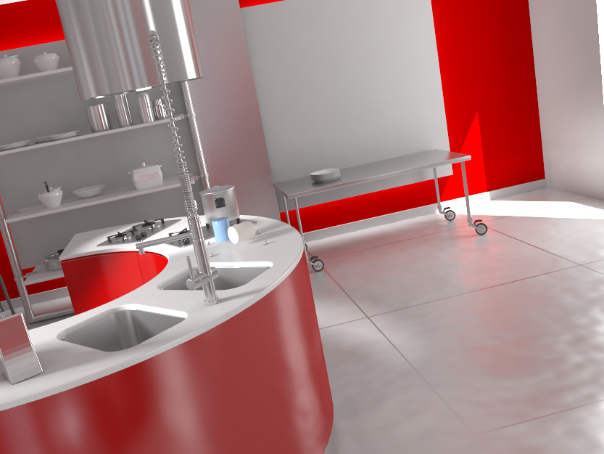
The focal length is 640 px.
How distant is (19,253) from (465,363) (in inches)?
155

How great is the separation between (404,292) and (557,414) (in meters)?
1.78

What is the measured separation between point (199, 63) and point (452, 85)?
3.64 m

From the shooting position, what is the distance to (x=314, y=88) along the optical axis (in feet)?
18.7

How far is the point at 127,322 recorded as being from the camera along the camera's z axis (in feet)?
7.75

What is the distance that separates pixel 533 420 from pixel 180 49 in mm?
2318

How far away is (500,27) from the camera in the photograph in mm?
6253

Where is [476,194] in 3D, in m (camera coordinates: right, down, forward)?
(1.75, -0.33, 6.54)

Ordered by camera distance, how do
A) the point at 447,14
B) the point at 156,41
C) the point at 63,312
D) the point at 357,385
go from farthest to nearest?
the point at 447,14 > the point at 63,312 > the point at 357,385 > the point at 156,41

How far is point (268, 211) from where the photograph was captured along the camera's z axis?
5.76 metres

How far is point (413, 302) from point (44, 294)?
138 inches

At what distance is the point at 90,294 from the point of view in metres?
3.44

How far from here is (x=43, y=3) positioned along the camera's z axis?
17.7 feet

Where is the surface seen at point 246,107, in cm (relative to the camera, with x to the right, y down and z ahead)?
(-48, -103, 555)

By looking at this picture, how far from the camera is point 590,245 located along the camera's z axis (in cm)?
473

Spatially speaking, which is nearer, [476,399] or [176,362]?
[176,362]

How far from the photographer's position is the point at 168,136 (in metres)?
5.53

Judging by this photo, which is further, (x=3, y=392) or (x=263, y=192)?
(x=263, y=192)

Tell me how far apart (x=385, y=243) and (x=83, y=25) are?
344 centimetres

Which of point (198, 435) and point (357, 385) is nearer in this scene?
point (198, 435)

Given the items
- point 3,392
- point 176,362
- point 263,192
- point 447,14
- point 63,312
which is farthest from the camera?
point 447,14

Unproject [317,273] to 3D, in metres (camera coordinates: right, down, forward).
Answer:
(0.13, 0.38, 5.23)

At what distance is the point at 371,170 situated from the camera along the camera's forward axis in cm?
547
